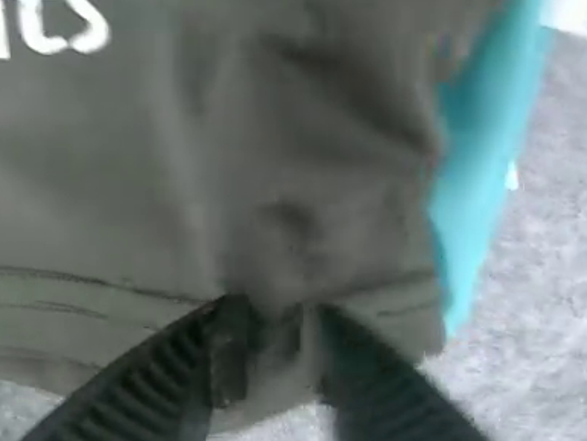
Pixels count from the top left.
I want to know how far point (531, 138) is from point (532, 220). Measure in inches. Around 1.0 in, point to point.
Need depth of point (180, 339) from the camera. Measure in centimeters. It's 11.8 cm away.
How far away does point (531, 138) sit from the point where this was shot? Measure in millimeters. That's 194 mm.
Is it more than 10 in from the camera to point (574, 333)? no
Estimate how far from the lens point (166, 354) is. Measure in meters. Around 0.113 m.
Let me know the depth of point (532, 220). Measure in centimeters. It's roughly 20.4 cm from the lens.
